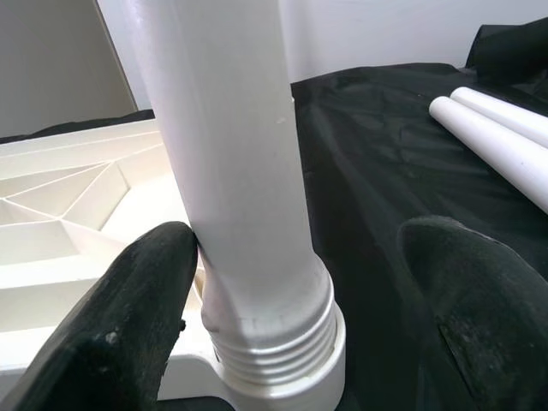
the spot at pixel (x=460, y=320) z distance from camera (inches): 2.8
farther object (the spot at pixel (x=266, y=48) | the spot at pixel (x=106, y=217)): spot at pixel (x=106, y=217)
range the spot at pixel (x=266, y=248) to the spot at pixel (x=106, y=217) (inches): 9.8
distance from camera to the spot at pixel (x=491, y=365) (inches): 2.5
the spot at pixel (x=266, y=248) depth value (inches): 3.7
